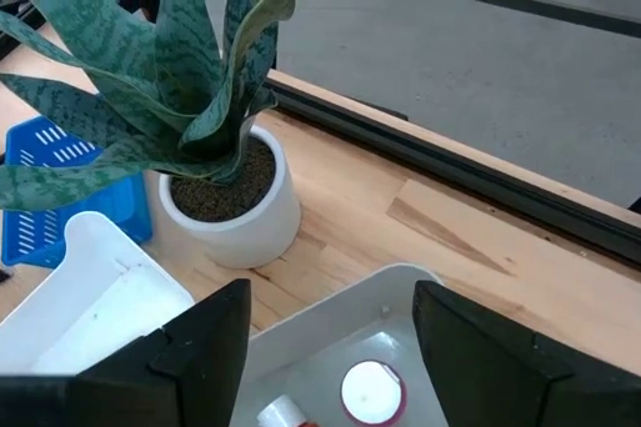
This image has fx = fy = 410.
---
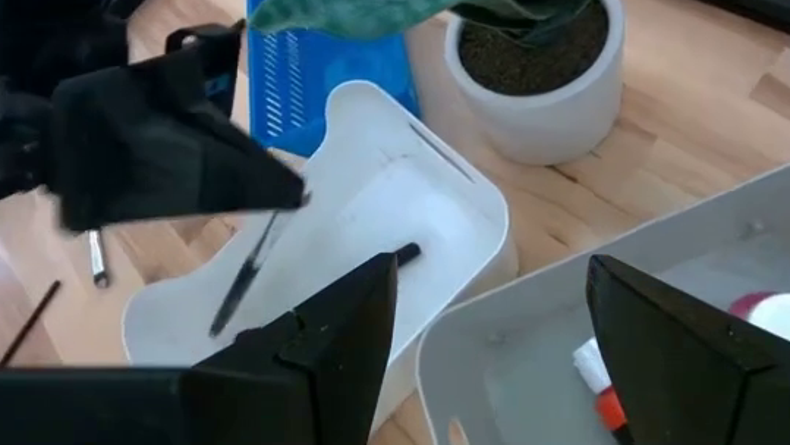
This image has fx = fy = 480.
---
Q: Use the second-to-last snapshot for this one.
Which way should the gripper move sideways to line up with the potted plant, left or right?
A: left
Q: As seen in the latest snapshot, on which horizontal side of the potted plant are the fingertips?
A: left
